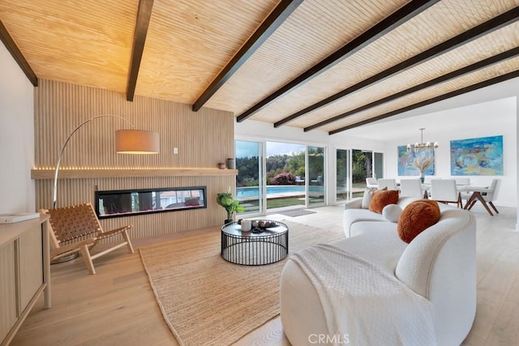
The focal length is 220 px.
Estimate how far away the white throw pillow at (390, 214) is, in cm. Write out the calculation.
Endpoints: (382, 211), (402, 211)
Physical size ≈ 25.5 cm
Size in pixels = 402 - 382 = 20 px
Distance = focal length * physical size / size in pixels = 220 * 25.5 / 20 = 280.5 cm
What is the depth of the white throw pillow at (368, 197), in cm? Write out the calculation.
Endpoints: (371, 188), (362, 208)
Physical size ≈ 38.6 cm
Size in pixels = sqrt((371 - 362)^2 + (208 - 188)^2) = 22 px
Distance = focal length * physical size / size in pixels = 220 * 38.6 / 22 = 386.0 cm
